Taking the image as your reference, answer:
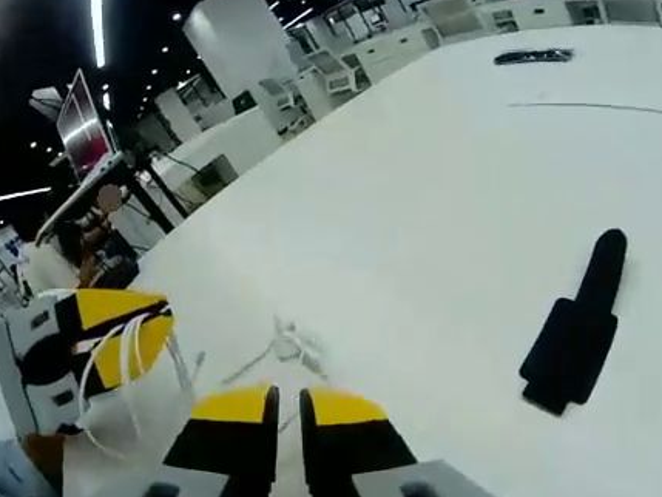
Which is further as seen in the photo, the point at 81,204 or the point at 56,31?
the point at 56,31

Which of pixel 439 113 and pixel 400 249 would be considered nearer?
pixel 400 249

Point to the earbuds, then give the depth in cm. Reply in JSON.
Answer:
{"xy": [287, 343], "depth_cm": 19.4}

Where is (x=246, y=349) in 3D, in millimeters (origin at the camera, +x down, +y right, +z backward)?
(69, -56, -206)

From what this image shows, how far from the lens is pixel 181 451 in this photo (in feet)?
0.213

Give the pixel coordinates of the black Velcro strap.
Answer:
[577, 326]

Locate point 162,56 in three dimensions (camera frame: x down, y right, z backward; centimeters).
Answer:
(-336.2, -278.4, -432.4)

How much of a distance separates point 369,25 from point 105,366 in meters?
5.863

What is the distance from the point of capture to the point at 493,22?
1599 mm

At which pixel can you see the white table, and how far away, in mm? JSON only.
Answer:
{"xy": [445, 221], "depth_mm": 213}

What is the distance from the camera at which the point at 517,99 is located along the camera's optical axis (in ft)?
1.005

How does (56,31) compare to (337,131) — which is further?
(56,31)

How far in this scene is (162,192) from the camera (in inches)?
59.07

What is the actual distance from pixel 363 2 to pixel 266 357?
19.295ft

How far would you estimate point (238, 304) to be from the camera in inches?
10.02

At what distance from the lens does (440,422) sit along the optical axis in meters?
0.115

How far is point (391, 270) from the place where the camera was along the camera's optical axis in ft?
0.663

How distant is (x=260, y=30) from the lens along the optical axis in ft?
12.746

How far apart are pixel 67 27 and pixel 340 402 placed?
4181 mm

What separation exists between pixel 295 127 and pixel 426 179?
14.140 feet
